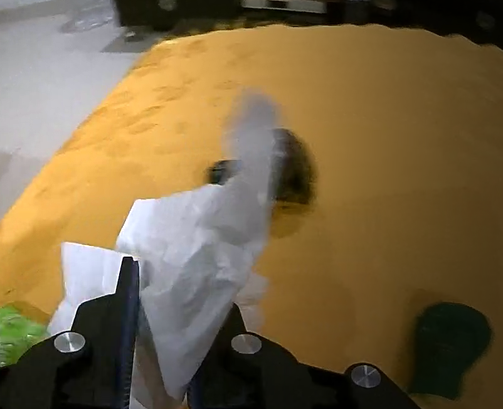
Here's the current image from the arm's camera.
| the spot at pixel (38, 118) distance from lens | 1.087 m |
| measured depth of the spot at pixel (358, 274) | 0.241 m |
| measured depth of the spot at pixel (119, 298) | 0.092 m |
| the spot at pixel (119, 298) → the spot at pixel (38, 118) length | 1.223 m |
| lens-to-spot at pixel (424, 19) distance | 1.015 m |
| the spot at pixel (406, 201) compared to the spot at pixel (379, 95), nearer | the spot at pixel (406, 201) |
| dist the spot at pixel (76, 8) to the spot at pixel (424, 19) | 1.518 m |
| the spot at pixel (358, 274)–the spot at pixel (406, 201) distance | 0.078 m |
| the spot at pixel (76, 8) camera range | 1.541 m |
